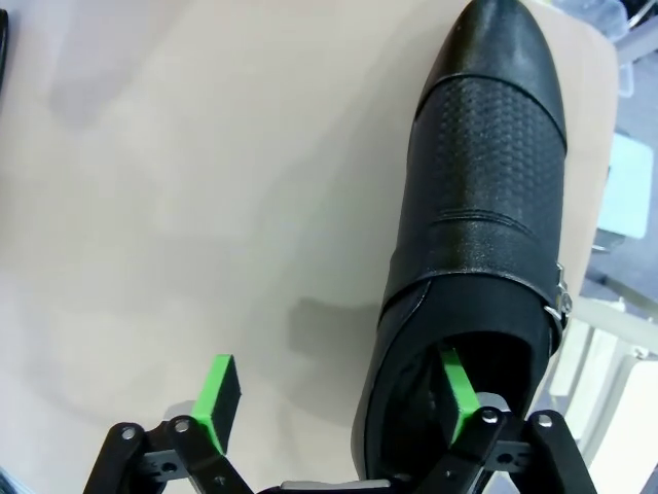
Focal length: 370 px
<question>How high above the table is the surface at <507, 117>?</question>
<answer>It's 5.0 centimeters up.</answer>
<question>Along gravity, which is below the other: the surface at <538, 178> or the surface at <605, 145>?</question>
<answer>It's the surface at <605, 145>.</answer>
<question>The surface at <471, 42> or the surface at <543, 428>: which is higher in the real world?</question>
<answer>It's the surface at <543, 428>.</answer>
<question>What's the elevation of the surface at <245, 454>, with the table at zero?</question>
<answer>Its height is 0.0 centimeters.</answer>
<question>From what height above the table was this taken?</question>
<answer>The camera is at 20.2 centimeters.</answer>
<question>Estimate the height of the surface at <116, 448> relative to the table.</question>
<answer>It's 13.7 centimeters up.</answer>
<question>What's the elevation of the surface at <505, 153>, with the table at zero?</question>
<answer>It's 5.9 centimeters up.</answer>
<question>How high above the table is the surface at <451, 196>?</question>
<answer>Its height is 6.5 centimeters.</answer>
